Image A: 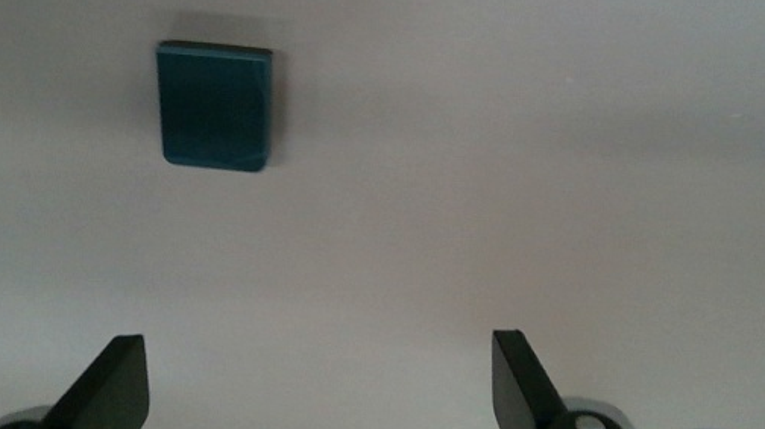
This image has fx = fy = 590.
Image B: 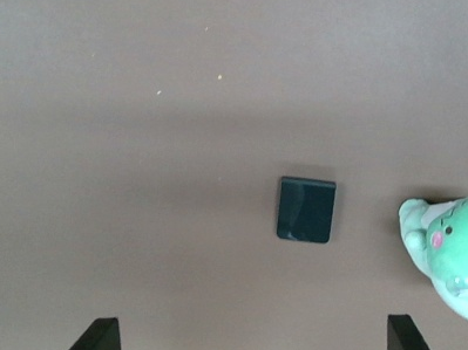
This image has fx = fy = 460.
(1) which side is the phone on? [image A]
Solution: Left.
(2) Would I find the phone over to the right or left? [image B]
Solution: Right.
